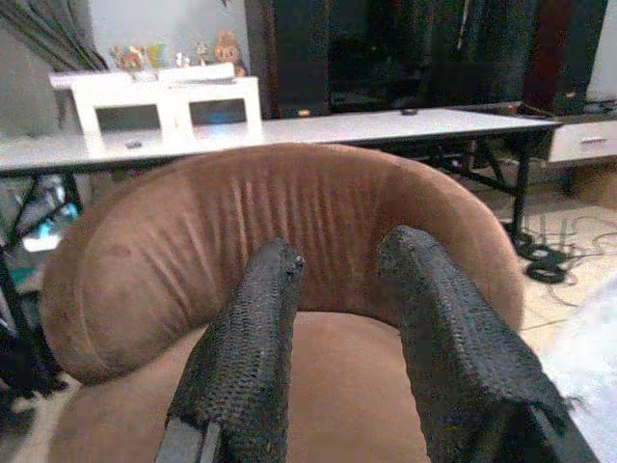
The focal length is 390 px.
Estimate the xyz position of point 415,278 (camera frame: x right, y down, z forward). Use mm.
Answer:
(21, 9, 78)

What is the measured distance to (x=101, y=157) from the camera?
1021mm

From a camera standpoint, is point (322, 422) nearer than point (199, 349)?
No

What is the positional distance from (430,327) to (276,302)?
28mm

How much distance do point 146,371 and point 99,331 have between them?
0.12 m

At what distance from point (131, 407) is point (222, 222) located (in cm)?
40.3

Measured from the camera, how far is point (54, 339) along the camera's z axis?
0.68m

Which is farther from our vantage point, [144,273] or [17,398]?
[17,398]

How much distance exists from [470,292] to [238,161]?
89.7 centimetres

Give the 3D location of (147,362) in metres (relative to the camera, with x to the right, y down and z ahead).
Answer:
(-0.318, 0.259, 0.771)

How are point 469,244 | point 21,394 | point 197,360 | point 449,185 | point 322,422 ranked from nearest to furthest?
point 197,360 < point 322,422 < point 469,244 < point 449,185 < point 21,394

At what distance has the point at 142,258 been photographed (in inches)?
30.73

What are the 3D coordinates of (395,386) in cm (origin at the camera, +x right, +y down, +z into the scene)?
(14.8, 26.8, 67.3)

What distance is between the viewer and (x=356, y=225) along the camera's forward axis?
34.56 inches

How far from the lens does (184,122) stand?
164.5 centimetres

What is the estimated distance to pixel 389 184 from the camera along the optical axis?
0.86 meters

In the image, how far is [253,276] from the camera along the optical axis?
0.08m

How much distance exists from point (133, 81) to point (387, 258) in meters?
1.71

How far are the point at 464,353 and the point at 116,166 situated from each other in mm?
1085

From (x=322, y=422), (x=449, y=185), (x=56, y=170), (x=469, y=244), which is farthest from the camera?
(x=56, y=170)

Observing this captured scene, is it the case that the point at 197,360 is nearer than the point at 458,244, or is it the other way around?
the point at 197,360

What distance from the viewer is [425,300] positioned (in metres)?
0.07

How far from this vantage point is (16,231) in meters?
1.22
